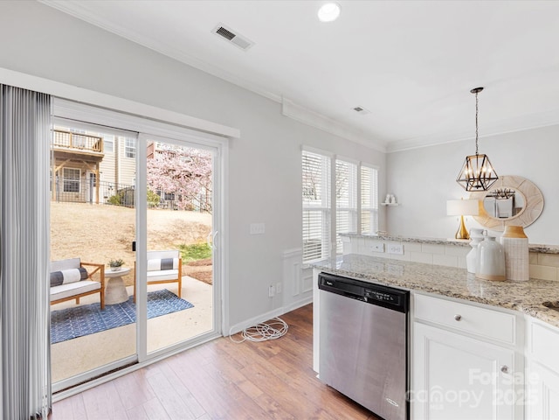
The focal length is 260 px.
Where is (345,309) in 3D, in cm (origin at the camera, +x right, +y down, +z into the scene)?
(46, 69, 179)

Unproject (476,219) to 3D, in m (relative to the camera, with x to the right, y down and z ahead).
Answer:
(3.40, 0.16, 4.48)

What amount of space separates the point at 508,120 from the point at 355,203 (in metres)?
2.68

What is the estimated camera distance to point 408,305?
1525 millimetres

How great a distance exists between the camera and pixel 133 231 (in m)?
2.25

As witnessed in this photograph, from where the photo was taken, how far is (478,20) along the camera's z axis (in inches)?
77.8

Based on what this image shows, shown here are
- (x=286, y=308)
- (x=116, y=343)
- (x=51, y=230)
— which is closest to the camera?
(x=51, y=230)

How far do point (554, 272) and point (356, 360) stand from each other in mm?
1324

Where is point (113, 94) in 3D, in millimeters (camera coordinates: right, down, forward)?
(-1303, -911, 2039)

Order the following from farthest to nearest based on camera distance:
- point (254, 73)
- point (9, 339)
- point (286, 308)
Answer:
1. point (286, 308)
2. point (254, 73)
3. point (9, 339)

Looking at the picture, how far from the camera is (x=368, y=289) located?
1676 mm

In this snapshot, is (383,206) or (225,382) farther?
(383,206)

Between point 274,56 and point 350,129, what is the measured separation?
2464mm

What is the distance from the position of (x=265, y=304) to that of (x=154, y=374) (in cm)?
134

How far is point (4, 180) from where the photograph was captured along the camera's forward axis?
158 cm

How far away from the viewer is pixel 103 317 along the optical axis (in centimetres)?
218

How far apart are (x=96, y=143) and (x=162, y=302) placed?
1566mm

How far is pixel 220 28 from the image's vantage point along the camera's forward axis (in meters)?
2.08

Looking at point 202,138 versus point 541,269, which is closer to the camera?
point 541,269

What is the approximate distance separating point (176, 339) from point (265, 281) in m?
1.10

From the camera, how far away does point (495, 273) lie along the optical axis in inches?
61.4

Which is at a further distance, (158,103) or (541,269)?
(158,103)

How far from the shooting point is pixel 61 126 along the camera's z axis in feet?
6.23
